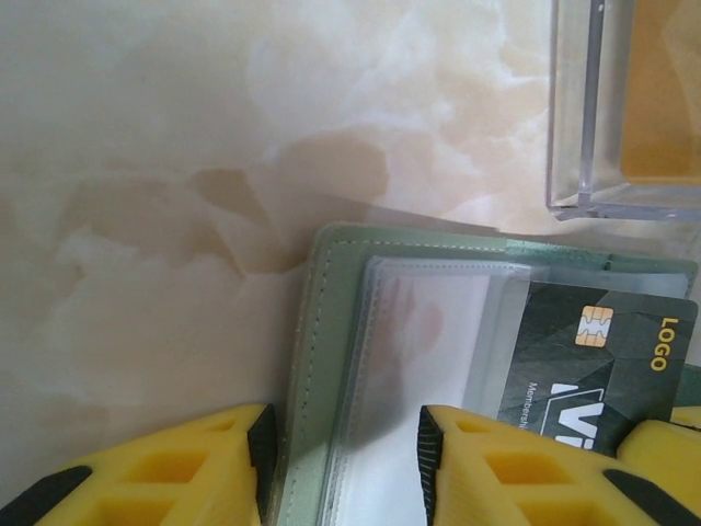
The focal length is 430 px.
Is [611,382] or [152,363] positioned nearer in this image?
[152,363]

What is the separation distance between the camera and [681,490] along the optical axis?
0.108 metres

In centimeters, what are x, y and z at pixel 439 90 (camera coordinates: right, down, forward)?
(2.1, -3.9, 9.4)

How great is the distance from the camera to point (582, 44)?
0.113m

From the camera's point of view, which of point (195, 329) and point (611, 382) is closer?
point (195, 329)

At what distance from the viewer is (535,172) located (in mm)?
116

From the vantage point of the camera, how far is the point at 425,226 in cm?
10.2

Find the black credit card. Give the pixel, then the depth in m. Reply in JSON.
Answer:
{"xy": [613, 351], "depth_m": 0.116}

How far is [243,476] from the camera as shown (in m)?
0.070

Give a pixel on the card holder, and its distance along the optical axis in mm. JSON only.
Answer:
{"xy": [329, 329], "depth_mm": 89}

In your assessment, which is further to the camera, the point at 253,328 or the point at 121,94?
the point at 253,328

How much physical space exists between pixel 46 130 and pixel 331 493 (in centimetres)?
9.1

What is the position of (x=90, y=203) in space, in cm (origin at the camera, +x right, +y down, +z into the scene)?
(-4.0, -1.0, 6.7)

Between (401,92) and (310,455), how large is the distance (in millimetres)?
80

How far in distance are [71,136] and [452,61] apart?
7.6 cm

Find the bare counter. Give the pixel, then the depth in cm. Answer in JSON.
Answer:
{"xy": [142, 219], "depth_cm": 7.2}

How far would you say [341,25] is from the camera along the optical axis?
0.080 m

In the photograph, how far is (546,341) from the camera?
11.3 cm

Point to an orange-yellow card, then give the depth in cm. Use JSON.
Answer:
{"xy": [663, 88], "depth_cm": 11.0}

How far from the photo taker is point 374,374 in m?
0.097

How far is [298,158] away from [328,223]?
0.014 m
